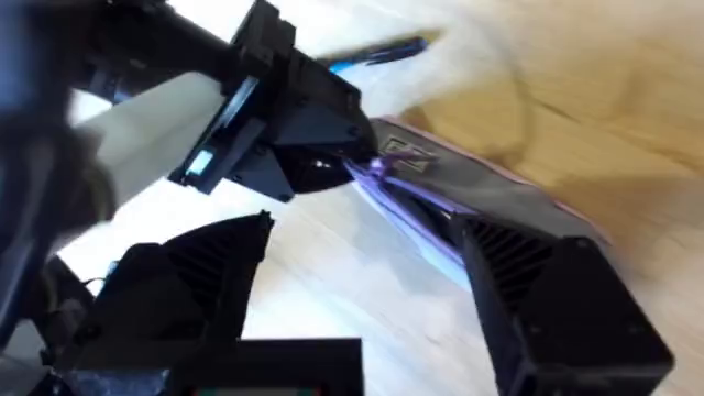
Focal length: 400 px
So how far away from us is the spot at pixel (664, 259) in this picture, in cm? 28.0 centimetres
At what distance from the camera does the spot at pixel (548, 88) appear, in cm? 31.1 centimetres
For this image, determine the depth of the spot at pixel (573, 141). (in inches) 12.0 inches
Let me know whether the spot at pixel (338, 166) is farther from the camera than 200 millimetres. yes
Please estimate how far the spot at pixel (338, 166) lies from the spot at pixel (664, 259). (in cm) 23.6 centimetres
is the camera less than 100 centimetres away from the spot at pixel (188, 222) yes
